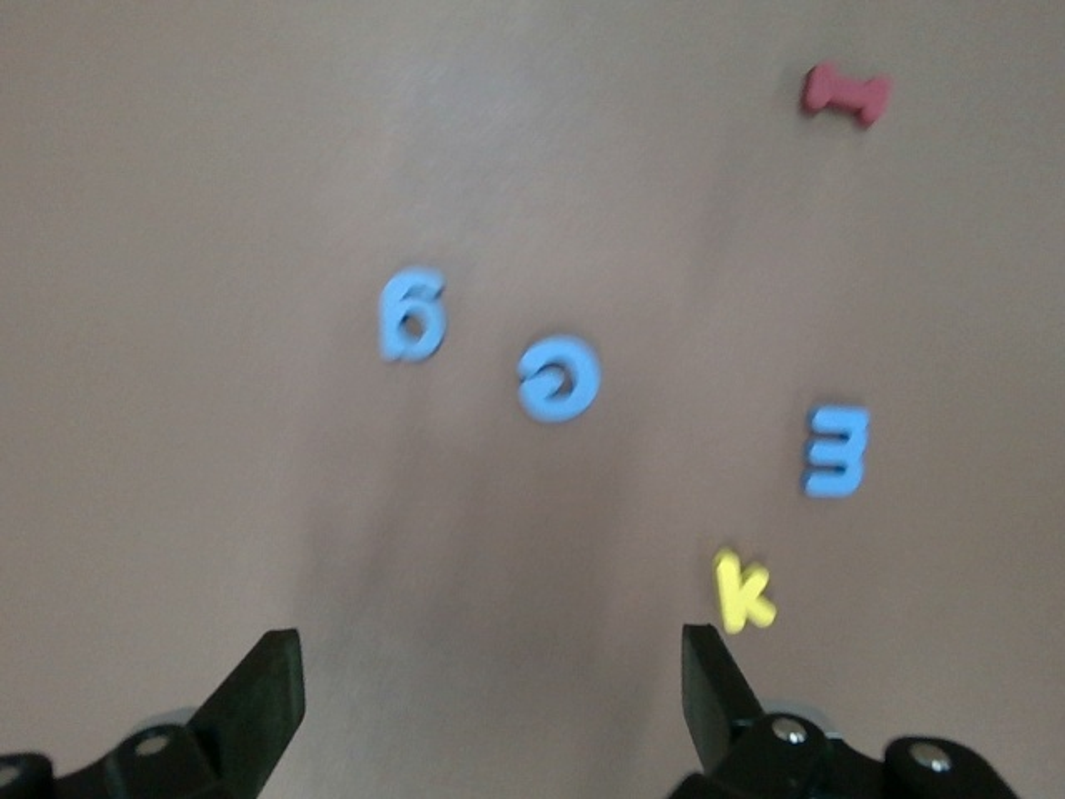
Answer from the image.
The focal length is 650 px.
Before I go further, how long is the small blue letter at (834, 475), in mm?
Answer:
39 mm
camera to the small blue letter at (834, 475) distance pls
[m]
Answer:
0.270 m
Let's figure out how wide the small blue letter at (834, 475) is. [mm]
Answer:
24 mm
